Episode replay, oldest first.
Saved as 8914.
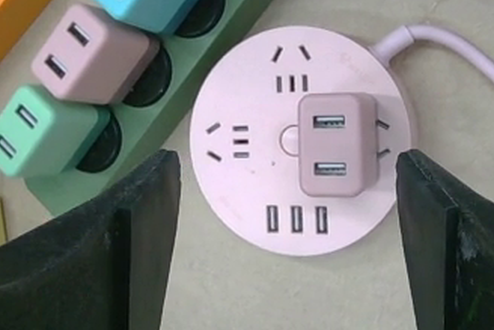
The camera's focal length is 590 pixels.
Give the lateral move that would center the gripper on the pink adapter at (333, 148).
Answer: 1.7 cm right.
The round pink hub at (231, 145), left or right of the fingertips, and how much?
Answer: 2.9 cm left.
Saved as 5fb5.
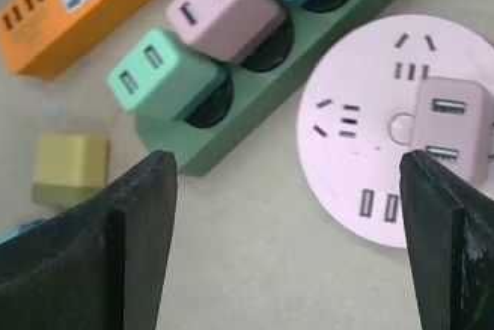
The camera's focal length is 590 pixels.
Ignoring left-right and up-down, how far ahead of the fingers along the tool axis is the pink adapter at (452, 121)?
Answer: 5.0 cm.
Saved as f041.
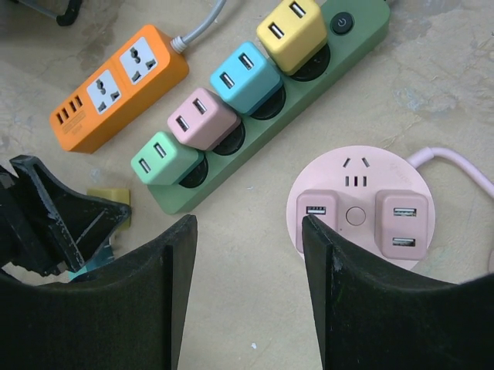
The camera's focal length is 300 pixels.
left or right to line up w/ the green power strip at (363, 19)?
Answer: Right.
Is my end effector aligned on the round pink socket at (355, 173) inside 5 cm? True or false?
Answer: False.
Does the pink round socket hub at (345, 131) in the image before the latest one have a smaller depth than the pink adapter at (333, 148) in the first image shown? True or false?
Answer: False.
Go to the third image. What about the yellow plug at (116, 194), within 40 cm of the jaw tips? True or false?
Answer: True.
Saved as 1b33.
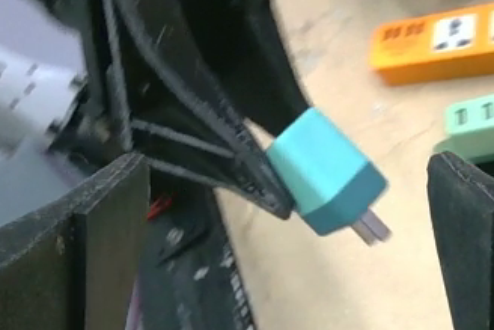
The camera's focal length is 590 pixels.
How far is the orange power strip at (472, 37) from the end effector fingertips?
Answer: 36.6 cm.
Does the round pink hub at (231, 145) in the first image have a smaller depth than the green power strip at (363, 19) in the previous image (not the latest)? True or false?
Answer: False.
